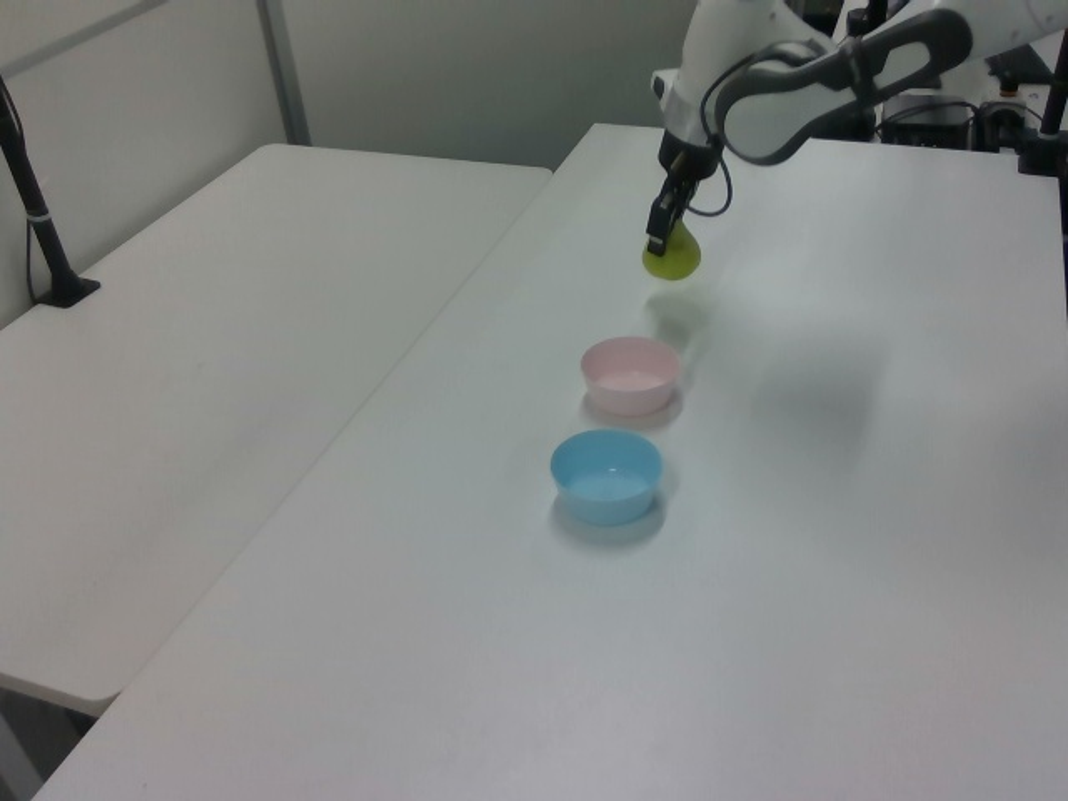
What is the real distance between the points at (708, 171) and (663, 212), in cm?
7.2
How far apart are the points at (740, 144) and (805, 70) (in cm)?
9.6
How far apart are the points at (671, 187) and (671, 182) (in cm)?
0.8
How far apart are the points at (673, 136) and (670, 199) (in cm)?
7.5
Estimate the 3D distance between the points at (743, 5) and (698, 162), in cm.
19.7
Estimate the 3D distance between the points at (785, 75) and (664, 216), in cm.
26.5
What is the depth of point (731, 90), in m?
1.038
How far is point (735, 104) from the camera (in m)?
1.030
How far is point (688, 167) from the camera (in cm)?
120.9
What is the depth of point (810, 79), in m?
0.987
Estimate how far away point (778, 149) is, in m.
1.038
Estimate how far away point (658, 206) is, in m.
1.228
